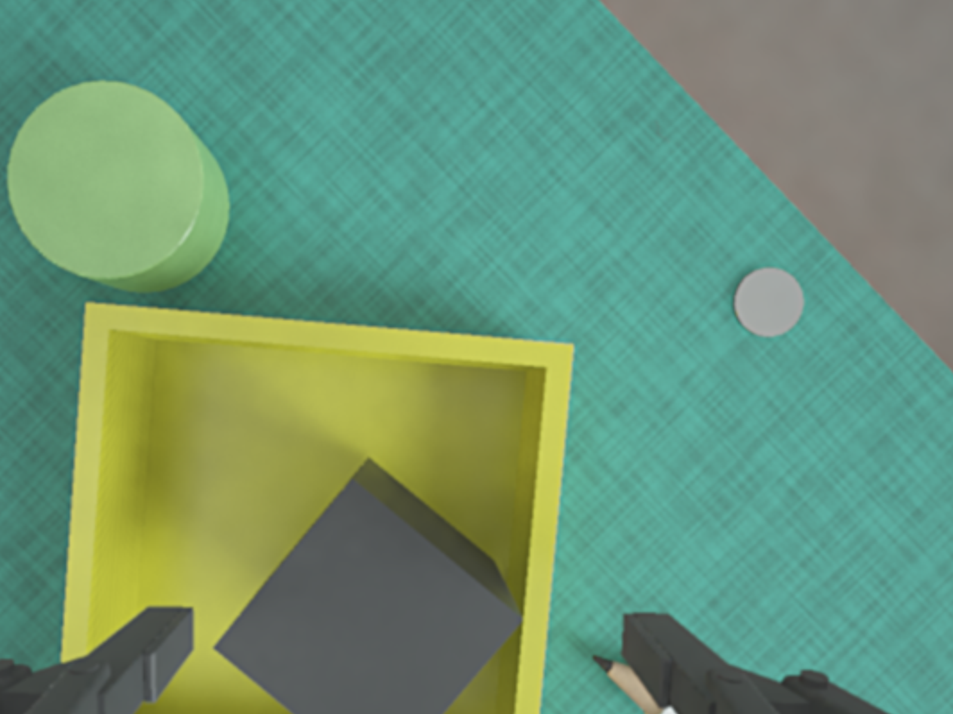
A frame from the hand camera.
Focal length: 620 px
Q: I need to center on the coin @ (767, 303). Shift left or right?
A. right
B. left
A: A.
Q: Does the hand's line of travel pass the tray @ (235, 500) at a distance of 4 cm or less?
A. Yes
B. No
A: B.
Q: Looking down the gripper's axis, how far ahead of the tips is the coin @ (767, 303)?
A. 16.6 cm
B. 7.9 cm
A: B.
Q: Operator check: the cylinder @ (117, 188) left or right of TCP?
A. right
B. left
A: B.
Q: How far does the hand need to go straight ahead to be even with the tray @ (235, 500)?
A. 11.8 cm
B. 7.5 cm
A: B.
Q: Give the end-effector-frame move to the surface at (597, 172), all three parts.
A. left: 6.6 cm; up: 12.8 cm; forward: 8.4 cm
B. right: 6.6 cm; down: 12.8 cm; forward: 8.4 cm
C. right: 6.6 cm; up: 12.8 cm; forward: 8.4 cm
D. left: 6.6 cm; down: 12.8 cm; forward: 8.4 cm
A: C.
